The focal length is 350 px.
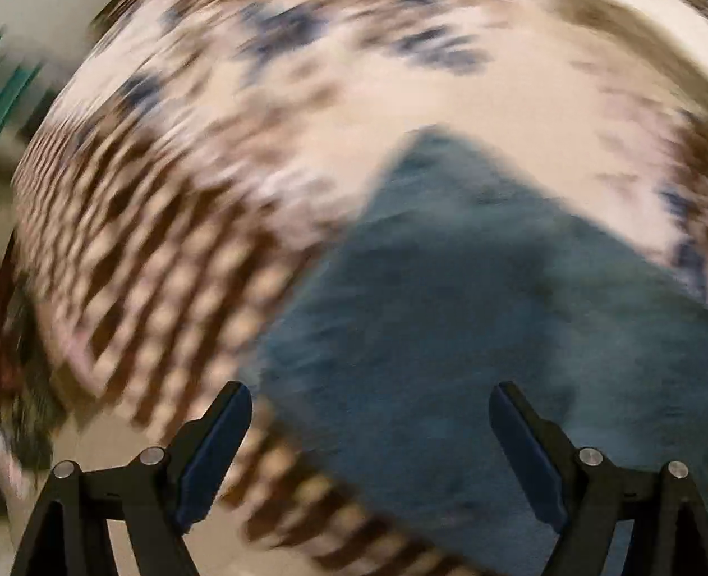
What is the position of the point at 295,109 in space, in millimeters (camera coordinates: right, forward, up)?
(-45, 234, 135)

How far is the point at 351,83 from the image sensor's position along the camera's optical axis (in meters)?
0.233

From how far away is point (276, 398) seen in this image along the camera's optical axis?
19.5 centimetres

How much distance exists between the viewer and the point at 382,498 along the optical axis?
177mm

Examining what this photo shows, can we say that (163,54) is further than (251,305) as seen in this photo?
Yes

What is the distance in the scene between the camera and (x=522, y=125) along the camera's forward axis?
0.211m

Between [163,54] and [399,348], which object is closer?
[399,348]

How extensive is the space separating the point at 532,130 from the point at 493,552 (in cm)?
29.1

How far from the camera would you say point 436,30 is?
24.1cm

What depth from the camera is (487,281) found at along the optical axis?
0.613ft

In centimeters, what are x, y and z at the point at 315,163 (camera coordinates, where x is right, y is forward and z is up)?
(-2.7, 22.2, 8.4)

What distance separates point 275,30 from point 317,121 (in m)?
0.148

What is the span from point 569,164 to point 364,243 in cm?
16.1

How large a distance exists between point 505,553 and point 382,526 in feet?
0.273

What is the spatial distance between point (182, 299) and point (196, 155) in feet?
0.378

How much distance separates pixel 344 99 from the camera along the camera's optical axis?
0.756 ft

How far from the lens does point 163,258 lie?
0.230 meters

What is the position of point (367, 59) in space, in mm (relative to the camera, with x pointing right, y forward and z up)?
(9, 238, 187)

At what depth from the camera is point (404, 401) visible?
7.21 inches

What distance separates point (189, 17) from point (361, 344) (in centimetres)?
44.4
